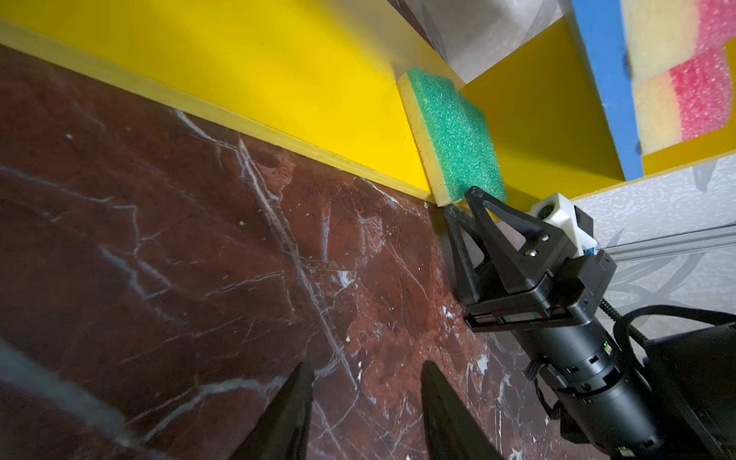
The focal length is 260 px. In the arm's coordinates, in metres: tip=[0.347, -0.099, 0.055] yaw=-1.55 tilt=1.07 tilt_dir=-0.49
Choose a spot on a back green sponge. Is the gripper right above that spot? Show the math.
Back green sponge: pixel (448, 123)
Going straight down, the gripper lands at: (299, 371)
Gap right in the picture: about 0.115 m
Gap up in the picture: about 0.194 m
Picture right, in the arm's axes = (cos(yaw), sin(yaw)) = (cos(-1.55), sin(-1.55)) = (0.021, -1.000)
Picture up, in the arm's axes = (-sin(yaw), cos(yaw)) = (1.000, 0.021)
Move = gap right * picture right + gap up * picture up = 0.115 * (0.021, -1.000) + 0.194 * (1.000, 0.021) = (0.196, -0.111) m
Goal = tip + move = (0.347, -0.099) + (0.196, -0.111) = (0.543, -0.210) m
Distance to move = sqrt(0.196^2 + (-0.111)^2) = 0.225 m
Lined up (within 0.02 m)? 0.225 >= 0.02, so no
